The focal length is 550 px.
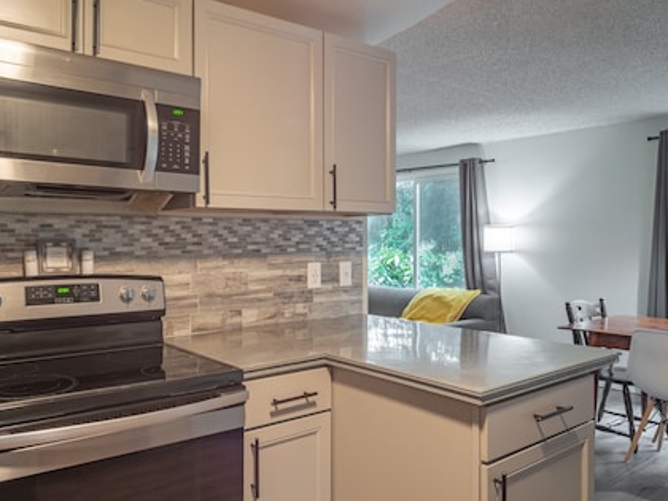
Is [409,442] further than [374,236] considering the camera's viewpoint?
No

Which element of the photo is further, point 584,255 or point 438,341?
point 584,255

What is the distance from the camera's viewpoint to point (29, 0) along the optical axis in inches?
56.0

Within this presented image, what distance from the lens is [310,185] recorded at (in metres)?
2.09

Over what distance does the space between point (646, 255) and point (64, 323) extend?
16.3ft

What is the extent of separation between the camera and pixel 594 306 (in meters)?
4.27

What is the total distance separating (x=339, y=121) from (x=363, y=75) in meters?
0.24

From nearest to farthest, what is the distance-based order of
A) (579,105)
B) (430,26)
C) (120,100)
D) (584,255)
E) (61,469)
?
(61,469), (120,100), (430,26), (579,105), (584,255)

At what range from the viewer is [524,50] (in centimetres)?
322

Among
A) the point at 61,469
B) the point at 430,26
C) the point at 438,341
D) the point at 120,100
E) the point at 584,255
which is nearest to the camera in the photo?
the point at 61,469

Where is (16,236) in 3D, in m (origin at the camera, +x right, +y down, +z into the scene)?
(-1.01, -0.05, 1.65)

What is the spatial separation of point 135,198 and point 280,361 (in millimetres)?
736

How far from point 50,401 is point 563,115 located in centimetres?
475

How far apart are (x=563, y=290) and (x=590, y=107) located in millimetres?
1862

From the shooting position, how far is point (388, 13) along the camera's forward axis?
89.1 inches

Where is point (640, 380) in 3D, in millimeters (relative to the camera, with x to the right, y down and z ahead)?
(1663, 720, 3278)

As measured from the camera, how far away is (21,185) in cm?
143

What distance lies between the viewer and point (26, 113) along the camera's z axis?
1.37 meters

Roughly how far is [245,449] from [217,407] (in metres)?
0.22

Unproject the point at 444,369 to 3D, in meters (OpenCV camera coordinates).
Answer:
(0.30, 0.33, 1.56)

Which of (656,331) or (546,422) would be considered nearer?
(546,422)

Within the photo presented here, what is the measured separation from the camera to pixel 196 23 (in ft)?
5.78

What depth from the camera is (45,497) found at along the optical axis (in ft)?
3.79
